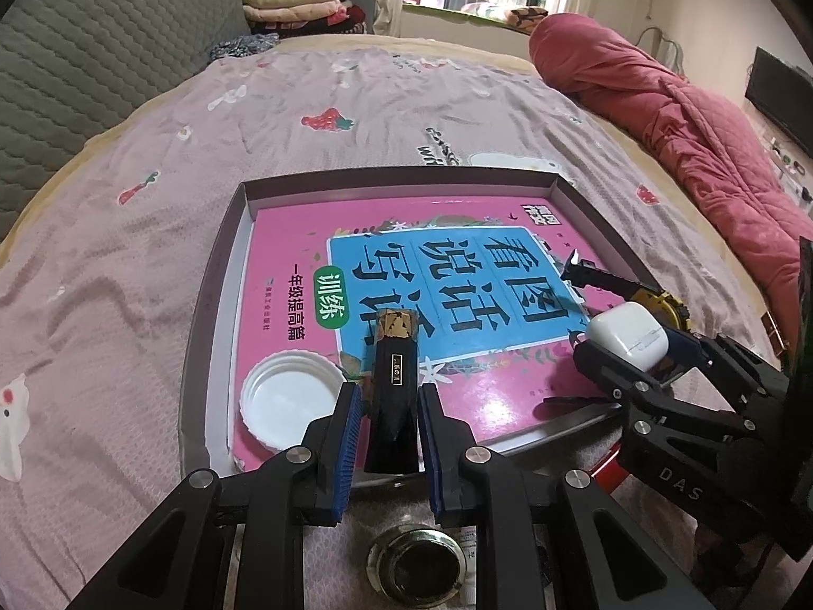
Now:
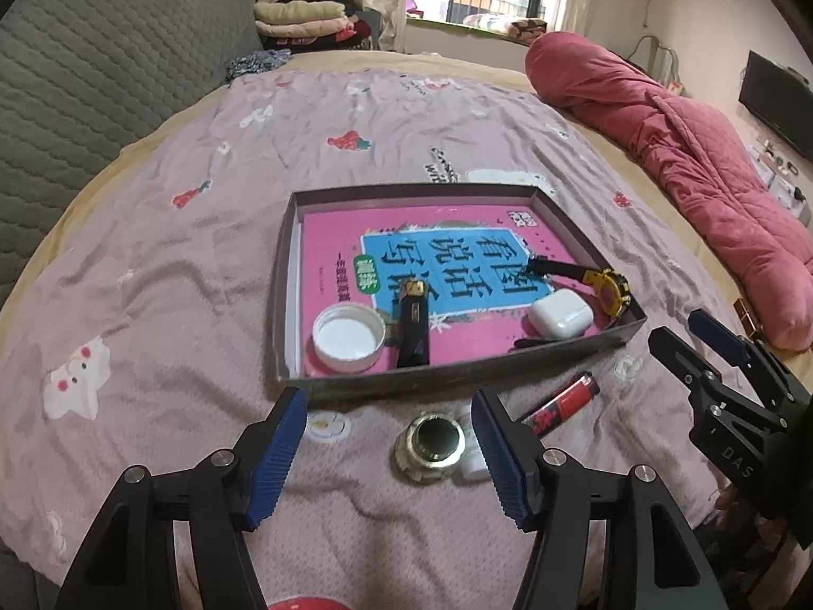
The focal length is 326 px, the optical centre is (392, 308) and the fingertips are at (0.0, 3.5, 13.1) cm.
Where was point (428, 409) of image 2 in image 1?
[415, 511]
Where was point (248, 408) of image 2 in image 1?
[150, 500]
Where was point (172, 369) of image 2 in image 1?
[80, 432]
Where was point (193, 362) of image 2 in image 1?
[101, 425]
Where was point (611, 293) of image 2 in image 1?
[669, 323]
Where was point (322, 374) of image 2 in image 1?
[254, 460]
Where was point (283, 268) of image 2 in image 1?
[210, 291]
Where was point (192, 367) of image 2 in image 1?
[99, 432]
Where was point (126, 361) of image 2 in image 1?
[40, 414]
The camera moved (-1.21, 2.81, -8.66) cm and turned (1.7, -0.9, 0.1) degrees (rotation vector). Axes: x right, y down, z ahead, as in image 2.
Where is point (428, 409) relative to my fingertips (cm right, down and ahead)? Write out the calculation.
In image 1: (415, 511)
Lens distortion: too large to triangulate
Depth ≈ 21.1 cm
Right of the camera ≈ 2.5 cm
Down from the camera ≈ 6.8 cm
Offset = (right, down, depth) - fingertips = (2.5, 6.8, 21.1) - (0.0, 3.5, 13.1) = (2.5, 3.3, 8.0) cm
Would the fingertips close on that exact spot? no
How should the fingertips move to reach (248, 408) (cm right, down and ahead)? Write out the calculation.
In image 1: (150, 500)
Lens distortion: too large to triangulate
Depth ≈ 18.8 cm
Right of the camera ≈ -9.2 cm
Down from the camera ≈ 6.5 cm
Offset = (right, down, depth) - fingertips = (-9.2, 6.5, 18.8) - (0.0, 3.5, 13.1) = (-9.2, 3.0, 5.7) cm
Would the fingertips close on that exact spot? no
